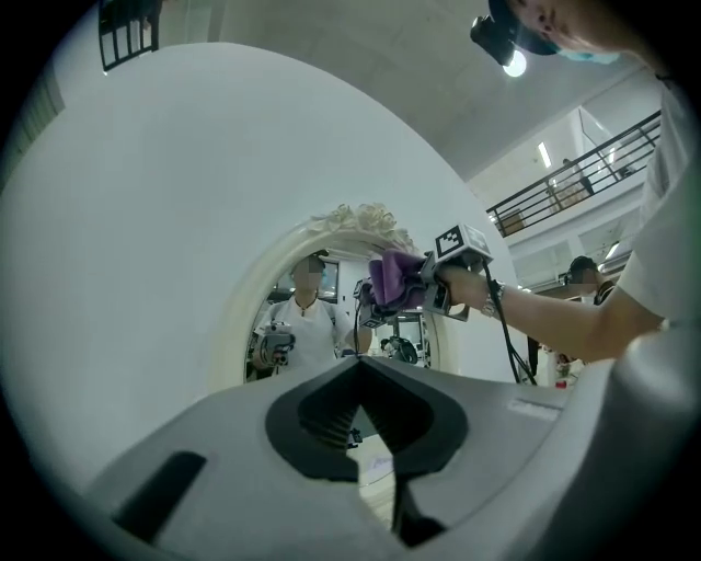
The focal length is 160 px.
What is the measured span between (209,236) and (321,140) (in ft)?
1.357

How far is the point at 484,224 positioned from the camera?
1.036 meters

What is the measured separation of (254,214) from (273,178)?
102 millimetres

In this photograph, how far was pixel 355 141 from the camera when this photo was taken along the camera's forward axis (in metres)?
0.488

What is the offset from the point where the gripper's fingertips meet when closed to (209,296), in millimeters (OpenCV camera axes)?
(-222, -27, 89)

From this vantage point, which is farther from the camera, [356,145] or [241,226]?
[356,145]

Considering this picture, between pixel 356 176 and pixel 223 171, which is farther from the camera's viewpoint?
pixel 356 176

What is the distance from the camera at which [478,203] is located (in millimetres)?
1170

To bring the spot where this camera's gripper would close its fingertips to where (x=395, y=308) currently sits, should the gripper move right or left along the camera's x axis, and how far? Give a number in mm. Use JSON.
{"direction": "right", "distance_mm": 88}

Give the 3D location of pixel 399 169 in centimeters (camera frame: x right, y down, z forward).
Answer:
(17.5, -42.8, 56.9)

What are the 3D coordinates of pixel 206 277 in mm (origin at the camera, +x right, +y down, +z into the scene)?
(-224, -1, 202)

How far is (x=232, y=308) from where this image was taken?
211 mm

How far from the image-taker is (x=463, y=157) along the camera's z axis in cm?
328.5

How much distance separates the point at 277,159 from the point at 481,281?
48.0 centimetres

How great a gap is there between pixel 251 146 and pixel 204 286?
1.103 feet

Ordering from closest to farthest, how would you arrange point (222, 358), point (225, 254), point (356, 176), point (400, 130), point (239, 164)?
point (222, 358) < point (225, 254) < point (239, 164) < point (356, 176) < point (400, 130)

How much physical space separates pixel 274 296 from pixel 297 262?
73 mm

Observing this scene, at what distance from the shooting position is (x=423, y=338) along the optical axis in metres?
0.433

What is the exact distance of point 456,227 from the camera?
0.842 ft

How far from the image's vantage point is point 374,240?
15.31 inches

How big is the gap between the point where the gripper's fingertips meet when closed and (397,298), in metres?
0.268

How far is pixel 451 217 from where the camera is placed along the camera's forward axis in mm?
678

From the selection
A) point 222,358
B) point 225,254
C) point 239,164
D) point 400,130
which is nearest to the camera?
point 222,358

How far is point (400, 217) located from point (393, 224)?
0.098m

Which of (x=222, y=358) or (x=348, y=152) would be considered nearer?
(x=222, y=358)

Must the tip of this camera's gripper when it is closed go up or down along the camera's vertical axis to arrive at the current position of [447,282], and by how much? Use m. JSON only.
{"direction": "up", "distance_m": 0.047}

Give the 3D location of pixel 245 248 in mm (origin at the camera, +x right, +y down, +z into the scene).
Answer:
(-178, -50, 241)
